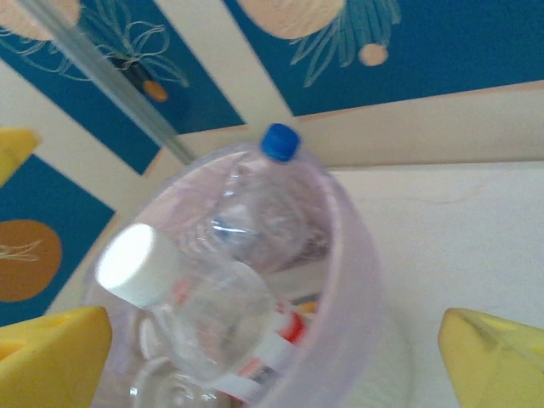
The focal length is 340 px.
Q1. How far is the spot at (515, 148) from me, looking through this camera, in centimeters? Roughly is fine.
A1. I'd say 50 cm.

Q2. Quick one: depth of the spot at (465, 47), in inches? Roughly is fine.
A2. Close to 16 in.

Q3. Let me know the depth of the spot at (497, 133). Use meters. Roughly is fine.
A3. Looks like 0.49 m.

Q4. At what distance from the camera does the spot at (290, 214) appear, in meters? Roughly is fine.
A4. It's about 0.28 m away.

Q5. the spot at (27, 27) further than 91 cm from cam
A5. no

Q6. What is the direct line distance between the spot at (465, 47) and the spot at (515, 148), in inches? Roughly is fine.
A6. Roughly 7 in.

